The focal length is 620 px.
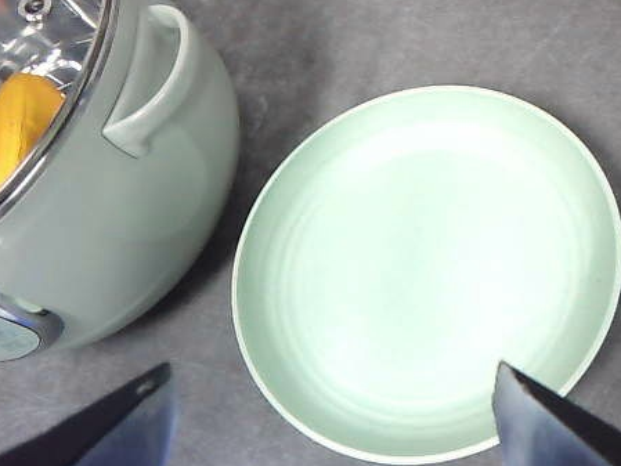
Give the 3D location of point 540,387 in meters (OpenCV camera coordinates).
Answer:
(0.035, 0.024, 0.093)

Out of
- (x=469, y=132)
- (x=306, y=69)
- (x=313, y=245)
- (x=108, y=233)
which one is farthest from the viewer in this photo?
(x=306, y=69)

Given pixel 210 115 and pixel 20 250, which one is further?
pixel 210 115

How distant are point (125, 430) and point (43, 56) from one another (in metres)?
0.402

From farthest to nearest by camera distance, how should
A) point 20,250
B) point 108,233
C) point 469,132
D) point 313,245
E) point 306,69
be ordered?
point 306,69, point 313,245, point 469,132, point 108,233, point 20,250

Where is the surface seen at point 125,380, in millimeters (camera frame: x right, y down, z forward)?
(-114, 92, 387)

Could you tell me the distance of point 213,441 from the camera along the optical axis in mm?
346

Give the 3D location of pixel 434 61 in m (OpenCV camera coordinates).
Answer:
(0.076, -0.105, 0.384)

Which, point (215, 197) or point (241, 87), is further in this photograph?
point (241, 87)

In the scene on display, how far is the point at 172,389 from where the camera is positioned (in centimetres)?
10.3

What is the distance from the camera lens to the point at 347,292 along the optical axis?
0.341 metres

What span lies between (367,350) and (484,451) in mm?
78

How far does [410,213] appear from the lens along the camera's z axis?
344 millimetres

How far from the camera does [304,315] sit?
1.136ft

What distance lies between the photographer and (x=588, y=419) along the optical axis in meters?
0.082

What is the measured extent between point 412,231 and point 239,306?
104mm

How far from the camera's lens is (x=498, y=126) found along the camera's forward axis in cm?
32.9

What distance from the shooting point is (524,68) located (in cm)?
35.6

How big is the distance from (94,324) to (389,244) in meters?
0.170

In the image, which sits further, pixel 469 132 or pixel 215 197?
pixel 215 197

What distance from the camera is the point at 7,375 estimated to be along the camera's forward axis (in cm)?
43.1

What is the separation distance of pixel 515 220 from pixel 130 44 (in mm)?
208

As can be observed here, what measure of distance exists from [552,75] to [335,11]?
0.528ft
